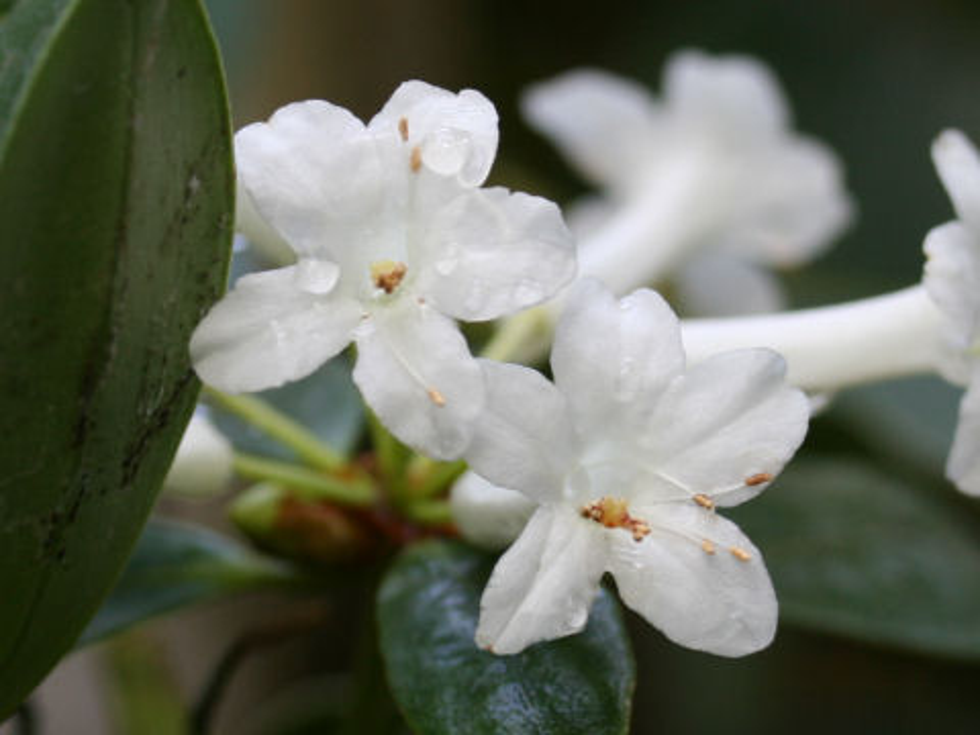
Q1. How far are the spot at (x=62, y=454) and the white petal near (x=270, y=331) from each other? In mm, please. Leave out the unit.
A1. 21

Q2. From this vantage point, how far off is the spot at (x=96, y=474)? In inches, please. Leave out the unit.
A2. 6.8

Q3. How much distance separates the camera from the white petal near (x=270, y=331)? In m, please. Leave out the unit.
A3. 0.177

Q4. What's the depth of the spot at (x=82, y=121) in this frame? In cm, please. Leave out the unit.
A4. 16.1

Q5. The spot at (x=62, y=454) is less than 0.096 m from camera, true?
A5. no

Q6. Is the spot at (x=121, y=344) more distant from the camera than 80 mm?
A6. yes

